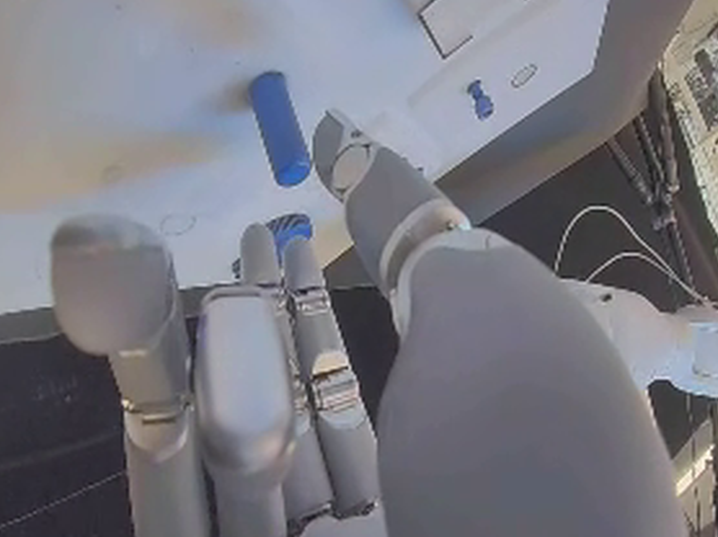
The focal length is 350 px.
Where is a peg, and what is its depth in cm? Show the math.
Position in the image: (280, 127)
Edges: (261, 73), (297, 184)
Span in the image = √((297 − 261)² + (184 − 73)²) = 117 px
Actual span ≈ 4.4 cm
Depth = focal length × actual span / span in the image = 350 × 4.4 / 117 = 13.2 cm
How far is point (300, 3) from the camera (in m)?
0.115
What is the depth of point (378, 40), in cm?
15.2
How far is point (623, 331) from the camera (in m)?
0.359
